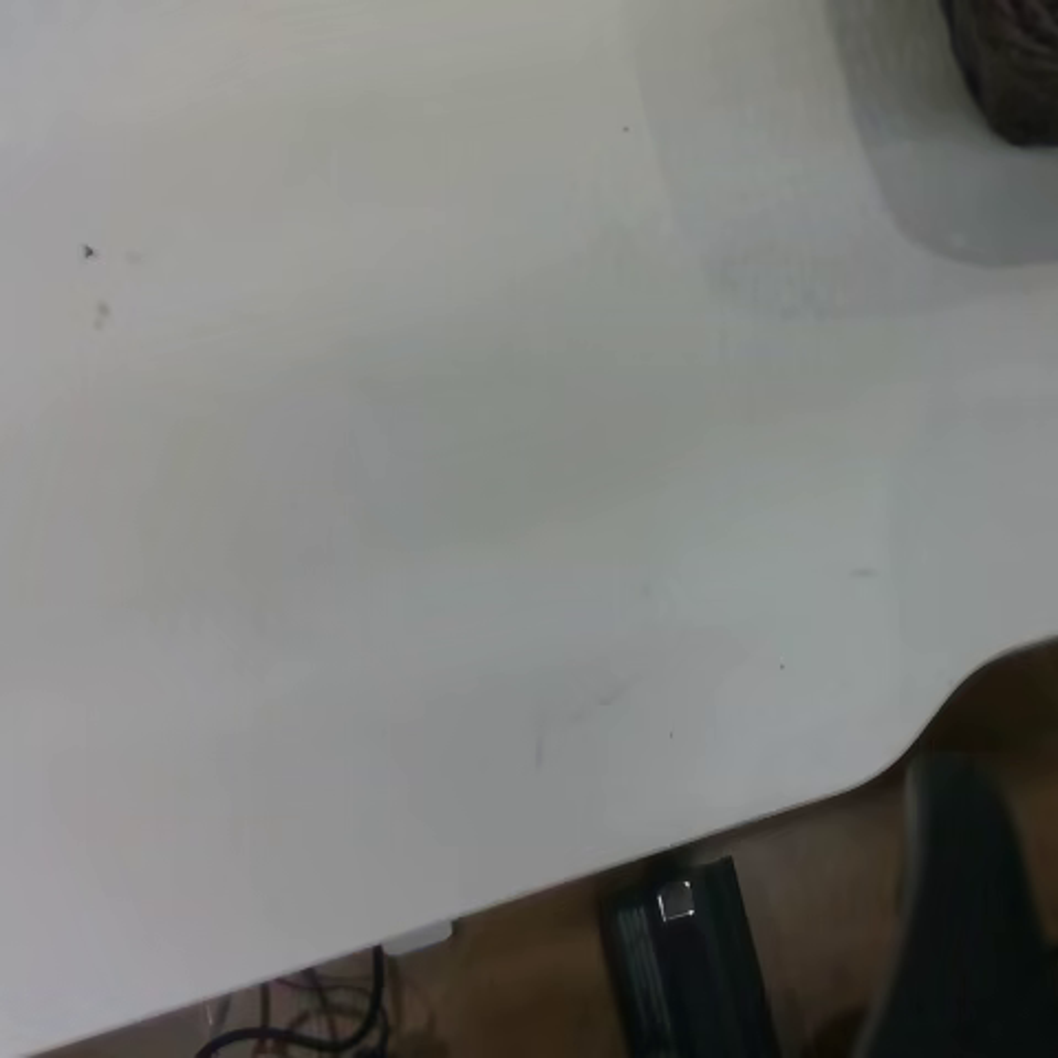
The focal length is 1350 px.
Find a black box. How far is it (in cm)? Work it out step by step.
Location: (684, 970)
Edge pixels: (615, 989), (756, 954)
Size in the image = sqrt((756 - 615)**2 + (989 - 954)**2) = 145 px
True size ~ 12.2 cm
Distance from the camera = focal length * true size / size in the image = 1350 * 12.2 / 145 = 113.6 cm
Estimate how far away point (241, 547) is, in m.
0.409
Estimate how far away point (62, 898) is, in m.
0.383
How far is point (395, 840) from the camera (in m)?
0.391
